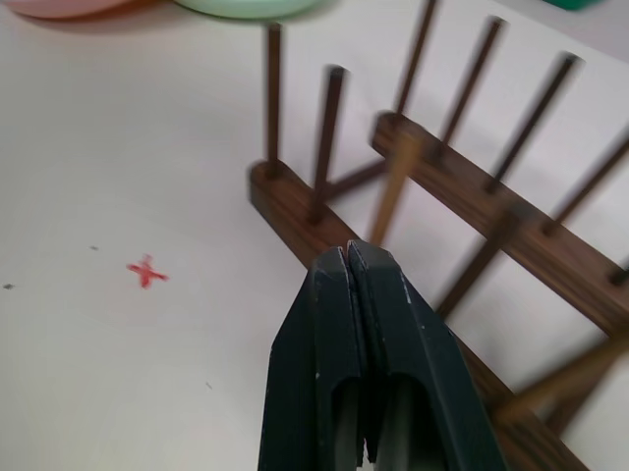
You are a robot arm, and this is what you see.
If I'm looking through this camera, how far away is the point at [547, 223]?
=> 8 in
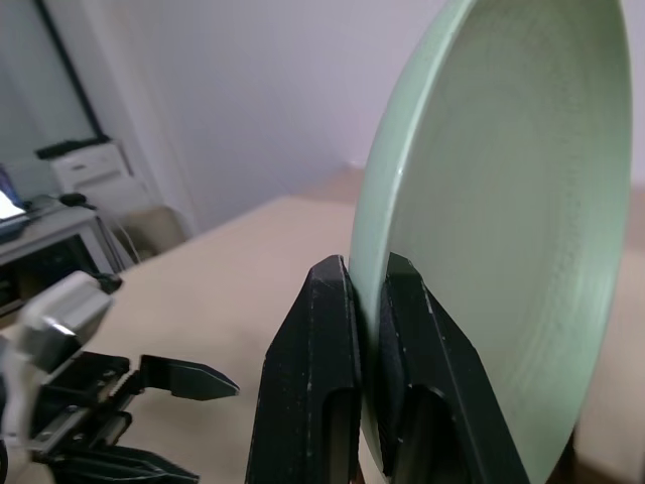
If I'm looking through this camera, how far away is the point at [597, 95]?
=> 6 in
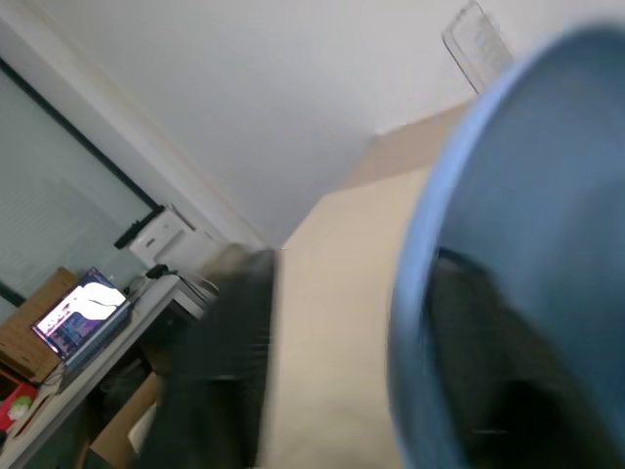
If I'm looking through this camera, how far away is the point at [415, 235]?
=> 3 in
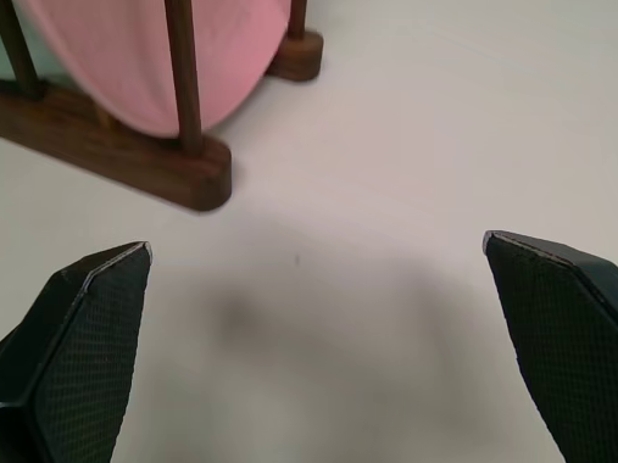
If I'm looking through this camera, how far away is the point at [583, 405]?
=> 3 in
